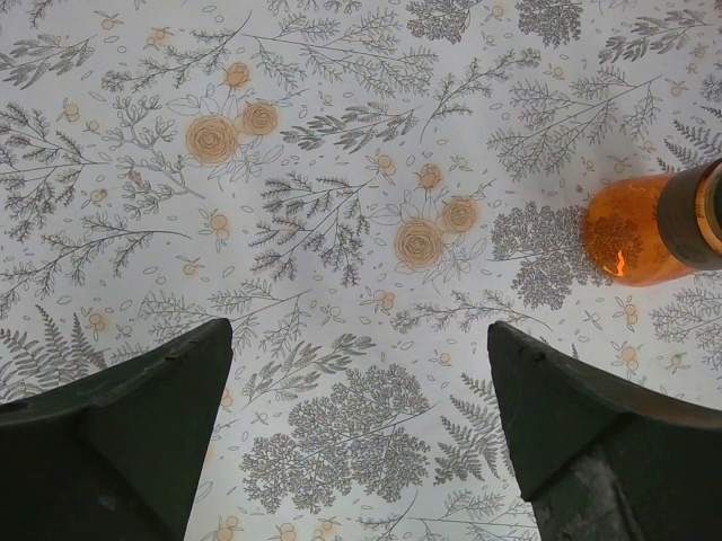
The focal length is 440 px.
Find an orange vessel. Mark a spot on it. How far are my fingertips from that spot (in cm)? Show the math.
Where the fingertips would meet: pixel (356, 331), depth ≈ 14.9 cm
Orange vessel: pixel (652, 231), depth ≈ 29.5 cm
Ahead = object depth - fingertip depth = 29.5 - 14.9 = 14.6 cm
Right of the fingertips ≈ 19.8 cm
Down from the fingertips ≈ -4.8 cm
Straight-line distance = √(ahead² + right² + down²) = √(14.6² + 19.8² + (-4.8)²) = 25.1 cm
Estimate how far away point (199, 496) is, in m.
0.329
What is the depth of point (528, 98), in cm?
36.6
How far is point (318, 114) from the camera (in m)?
0.350
